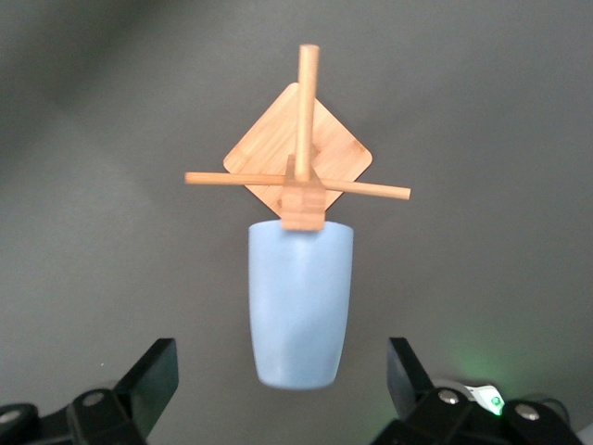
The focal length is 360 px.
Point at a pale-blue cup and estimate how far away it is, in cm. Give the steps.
Location: (299, 269)
Edge pixels: (249, 304), (347, 304)
Apparent size = 347 - 249 = 98 px
True size ≈ 6.7 cm
Distance from the camera = focal length * true size / apparent size = 360 * 6.7 / 98 = 24.6 cm
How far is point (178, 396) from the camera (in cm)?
62.4
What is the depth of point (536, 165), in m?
0.542
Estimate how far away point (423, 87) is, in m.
0.511
